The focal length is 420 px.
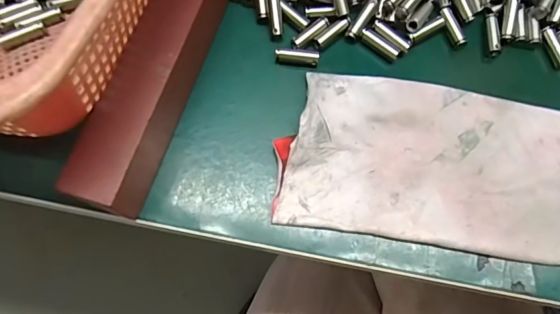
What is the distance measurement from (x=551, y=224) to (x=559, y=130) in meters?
0.052

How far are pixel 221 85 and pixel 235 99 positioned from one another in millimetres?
12

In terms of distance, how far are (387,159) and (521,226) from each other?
72mm

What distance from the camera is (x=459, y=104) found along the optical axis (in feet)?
0.749

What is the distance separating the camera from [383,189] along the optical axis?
21.5 centimetres

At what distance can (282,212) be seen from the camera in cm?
21.0

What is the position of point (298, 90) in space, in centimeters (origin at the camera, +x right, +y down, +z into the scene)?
(1.0, -3.7, 23.1)

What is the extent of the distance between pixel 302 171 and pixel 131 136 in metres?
0.085

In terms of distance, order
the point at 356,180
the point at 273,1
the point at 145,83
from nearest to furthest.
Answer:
the point at 145,83, the point at 356,180, the point at 273,1

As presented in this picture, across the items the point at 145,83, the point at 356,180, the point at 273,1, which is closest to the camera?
the point at 145,83

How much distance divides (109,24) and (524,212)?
8.52 inches

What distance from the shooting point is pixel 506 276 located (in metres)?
0.203

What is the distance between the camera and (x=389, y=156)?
22.0 centimetres

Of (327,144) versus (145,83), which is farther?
(327,144)

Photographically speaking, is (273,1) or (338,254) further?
(273,1)

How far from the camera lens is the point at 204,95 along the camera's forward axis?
0.761 ft

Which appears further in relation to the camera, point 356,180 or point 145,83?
point 356,180

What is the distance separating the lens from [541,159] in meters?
0.218

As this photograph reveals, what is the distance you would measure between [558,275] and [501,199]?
43mm

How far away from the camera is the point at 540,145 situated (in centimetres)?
22.2

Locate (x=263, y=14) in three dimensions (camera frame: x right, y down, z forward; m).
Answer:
(-0.010, -0.083, 0.242)

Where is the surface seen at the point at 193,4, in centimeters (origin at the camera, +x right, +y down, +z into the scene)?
(-4.3, -7.5, 20.6)

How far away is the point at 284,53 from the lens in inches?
9.17
